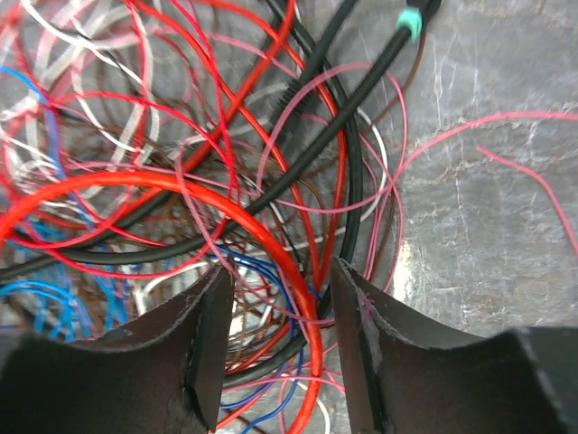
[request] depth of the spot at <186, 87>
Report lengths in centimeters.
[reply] Approx. 17.8 centimeters.
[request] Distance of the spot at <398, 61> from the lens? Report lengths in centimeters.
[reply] Approx. 16.2 centimeters.
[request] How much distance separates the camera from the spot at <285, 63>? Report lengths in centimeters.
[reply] Approx. 16.5 centimeters.
